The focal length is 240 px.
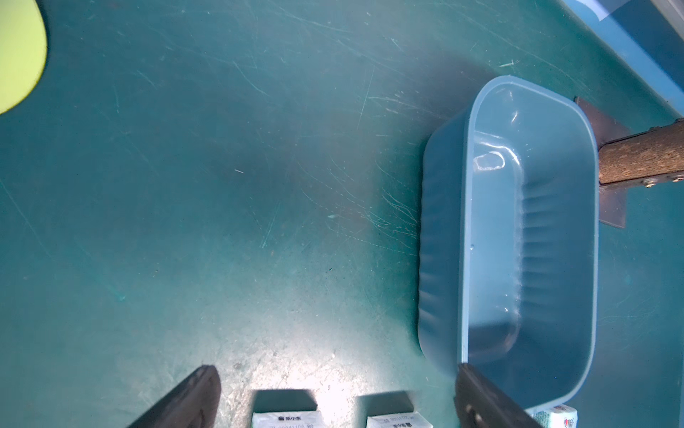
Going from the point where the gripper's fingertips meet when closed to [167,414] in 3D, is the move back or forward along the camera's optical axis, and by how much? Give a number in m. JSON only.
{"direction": "back", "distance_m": 0.028}

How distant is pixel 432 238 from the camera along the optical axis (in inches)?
7.97

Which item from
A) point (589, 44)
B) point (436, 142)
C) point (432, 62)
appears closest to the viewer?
point (436, 142)

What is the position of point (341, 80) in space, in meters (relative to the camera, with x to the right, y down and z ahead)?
(0.002, -0.114, 0.200)

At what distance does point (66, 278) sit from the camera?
140 mm

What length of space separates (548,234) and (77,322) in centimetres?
39.5

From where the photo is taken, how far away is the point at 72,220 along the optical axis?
141 millimetres

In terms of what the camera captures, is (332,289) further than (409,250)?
No

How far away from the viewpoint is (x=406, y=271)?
222mm

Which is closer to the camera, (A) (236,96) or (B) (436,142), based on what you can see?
(A) (236,96)

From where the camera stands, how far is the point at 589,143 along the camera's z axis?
216 millimetres

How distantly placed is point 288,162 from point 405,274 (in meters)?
0.139

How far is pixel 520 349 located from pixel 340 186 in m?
0.257

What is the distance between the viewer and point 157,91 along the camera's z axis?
0.510ft

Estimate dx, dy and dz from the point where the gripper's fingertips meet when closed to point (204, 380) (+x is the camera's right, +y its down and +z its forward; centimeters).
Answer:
(-4.7, 0.0, -1.2)

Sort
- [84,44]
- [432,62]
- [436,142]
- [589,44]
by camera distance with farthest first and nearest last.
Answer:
[589,44] → [432,62] → [436,142] → [84,44]

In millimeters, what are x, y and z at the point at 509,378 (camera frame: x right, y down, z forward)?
(161, 133, 224)

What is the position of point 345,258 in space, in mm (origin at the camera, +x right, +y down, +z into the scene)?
(6, 25, 201)

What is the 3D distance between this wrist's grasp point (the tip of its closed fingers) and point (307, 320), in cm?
9.9

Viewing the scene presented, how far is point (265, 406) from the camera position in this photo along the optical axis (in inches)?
7.03

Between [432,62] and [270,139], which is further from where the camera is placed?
[432,62]

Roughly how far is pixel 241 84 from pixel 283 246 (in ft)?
0.376

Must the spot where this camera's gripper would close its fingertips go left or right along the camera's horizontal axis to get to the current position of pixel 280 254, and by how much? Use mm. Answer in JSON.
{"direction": "left", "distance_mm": 44}

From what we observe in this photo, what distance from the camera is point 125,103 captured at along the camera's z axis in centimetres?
15.0

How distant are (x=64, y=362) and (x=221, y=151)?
14.9 centimetres

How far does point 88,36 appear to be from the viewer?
0.144m
